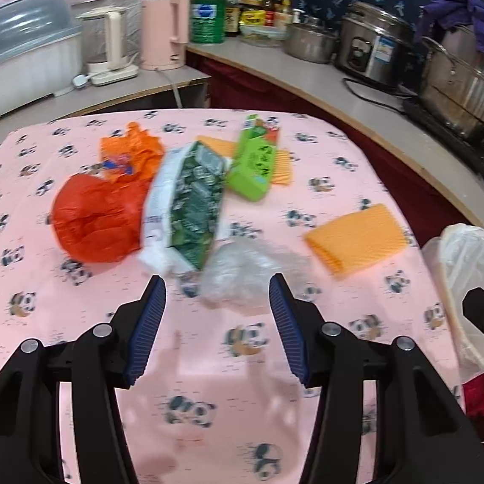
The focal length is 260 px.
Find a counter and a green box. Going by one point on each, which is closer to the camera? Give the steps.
Counter: at (363, 93), depth ≈ 55.8 cm
Green box: at (253, 161), depth ≈ 30.0 cm
Comparison: 30.0 < 55.8
Closer: green box
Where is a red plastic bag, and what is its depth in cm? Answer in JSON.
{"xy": [96, 218], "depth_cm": 21.3}
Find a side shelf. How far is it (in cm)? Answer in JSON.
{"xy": [113, 93], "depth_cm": 57.5}
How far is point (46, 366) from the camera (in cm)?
6.0
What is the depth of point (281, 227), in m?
0.281
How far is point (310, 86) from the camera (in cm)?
52.9
